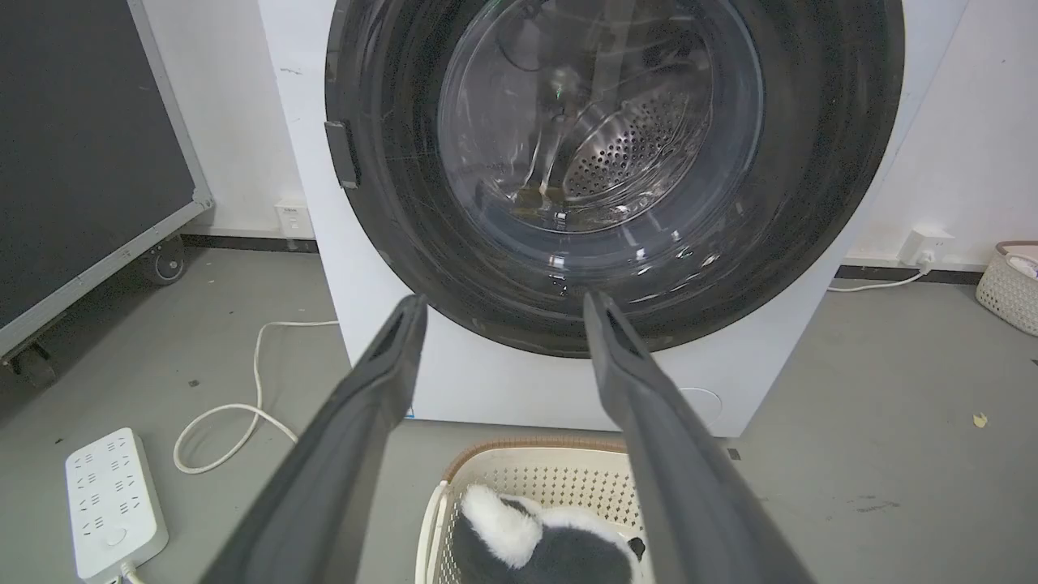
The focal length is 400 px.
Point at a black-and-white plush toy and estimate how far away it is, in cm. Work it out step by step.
Position in the image: (524, 544)
Edges: (453, 534), (619, 534)
Span in the image = 619 - 453 = 166 px
True span ~ 18.0 cm
Distance = focal length * true span / span in the image = 400 * 18.0 / 166 = 43.4 cm
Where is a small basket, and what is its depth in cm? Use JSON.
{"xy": [560, 471], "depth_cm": 49.5}
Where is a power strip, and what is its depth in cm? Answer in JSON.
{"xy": [120, 534], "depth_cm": 48.6}
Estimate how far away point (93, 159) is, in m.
0.737
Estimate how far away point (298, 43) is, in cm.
34.1
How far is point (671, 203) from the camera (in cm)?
44.9
